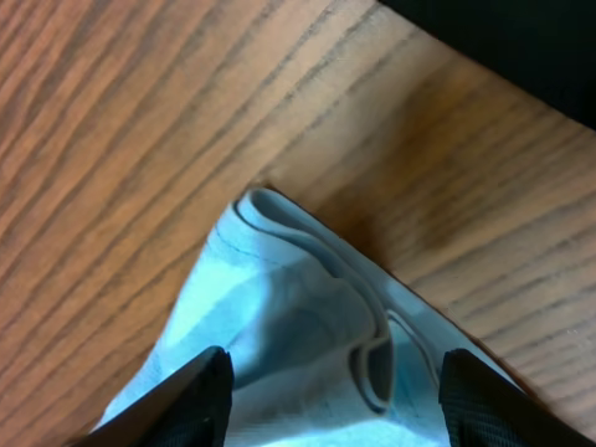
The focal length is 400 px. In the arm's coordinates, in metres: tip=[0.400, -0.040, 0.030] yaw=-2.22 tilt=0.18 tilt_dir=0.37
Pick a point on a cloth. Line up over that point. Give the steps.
Cloth: at (318, 323)
Spot straight below the gripper: (342, 339)
Offset right in the picture ≈ -0.007 m
Offset up in the picture ≈ 0.001 m
Picture right, in the arm's axes = (cos(yaw), sin(yaw)) = (cos(-2.22), sin(-2.22)) = (-0.605, -0.797)
Picture up, in the arm's axes = (-sin(yaw), cos(yaw)) = (0.797, -0.605)
Move = offset right × picture right + offset up × picture up = -0.007 × (-0.605, -0.797) + 0.001 × (0.797, -0.605) = (0.005, 0.005) m
New position = tip + move = (0.400, -0.040) + (0.005, 0.005) = (0.405, -0.035) m
Length of the move = √(0.005² + 0.005²) = 0.007 m
Lined up before the move (within 0.02 m)? 0.007 < 0.02, so yes
